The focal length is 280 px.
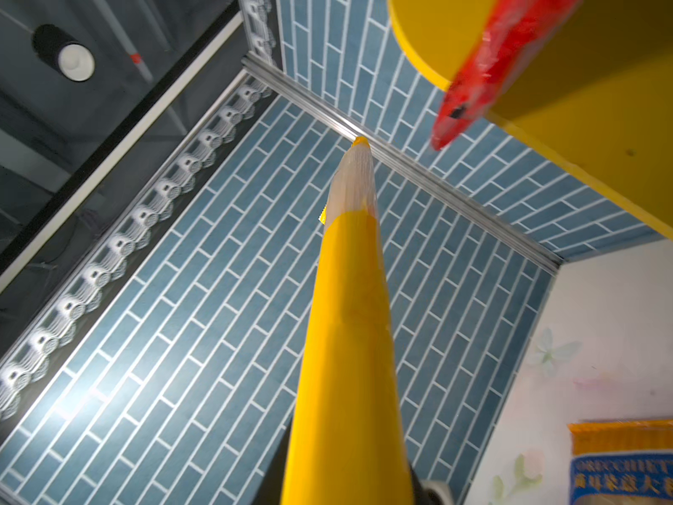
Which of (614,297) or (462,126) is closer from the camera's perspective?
(462,126)

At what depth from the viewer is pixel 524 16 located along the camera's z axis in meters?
0.14

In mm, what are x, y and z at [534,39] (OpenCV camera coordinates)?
(105, -106, 157)

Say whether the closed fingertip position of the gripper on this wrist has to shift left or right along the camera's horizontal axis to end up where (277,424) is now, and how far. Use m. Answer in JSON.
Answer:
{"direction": "left", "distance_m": 0.125}

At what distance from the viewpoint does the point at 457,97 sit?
20.1 cm

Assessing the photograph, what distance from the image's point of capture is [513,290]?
0.72 m

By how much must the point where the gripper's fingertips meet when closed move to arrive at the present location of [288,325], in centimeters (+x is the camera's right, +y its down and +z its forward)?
(-10.7, 10.2, 54.6)

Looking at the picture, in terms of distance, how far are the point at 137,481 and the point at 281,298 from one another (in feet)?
1.42

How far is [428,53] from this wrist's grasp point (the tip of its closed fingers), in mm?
288

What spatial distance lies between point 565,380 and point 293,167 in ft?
2.28

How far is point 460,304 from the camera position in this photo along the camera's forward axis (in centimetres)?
69.4

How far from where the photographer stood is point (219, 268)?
25.57 inches

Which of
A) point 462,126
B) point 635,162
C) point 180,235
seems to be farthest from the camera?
point 180,235

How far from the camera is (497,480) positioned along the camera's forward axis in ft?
1.65

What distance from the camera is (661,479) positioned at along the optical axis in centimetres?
28.2

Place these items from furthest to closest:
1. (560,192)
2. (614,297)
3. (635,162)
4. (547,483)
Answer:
(560,192)
(614,297)
(547,483)
(635,162)

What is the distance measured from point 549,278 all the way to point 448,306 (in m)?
0.28

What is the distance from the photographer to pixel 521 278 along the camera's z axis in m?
0.73

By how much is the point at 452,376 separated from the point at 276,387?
0.40 meters

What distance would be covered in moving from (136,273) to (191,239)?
0.13m

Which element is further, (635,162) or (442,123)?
(635,162)

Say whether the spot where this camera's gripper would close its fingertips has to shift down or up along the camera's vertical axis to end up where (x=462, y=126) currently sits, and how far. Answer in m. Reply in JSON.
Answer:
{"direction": "up", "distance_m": 0.143}

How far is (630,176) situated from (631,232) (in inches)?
17.27

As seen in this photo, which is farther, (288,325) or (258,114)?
(258,114)

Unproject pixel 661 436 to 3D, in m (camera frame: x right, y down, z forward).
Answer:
(0.358, 0.190, 0.310)

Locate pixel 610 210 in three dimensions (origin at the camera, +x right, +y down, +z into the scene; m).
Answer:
(0.518, -0.074, 0.547)

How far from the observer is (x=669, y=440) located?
300 millimetres
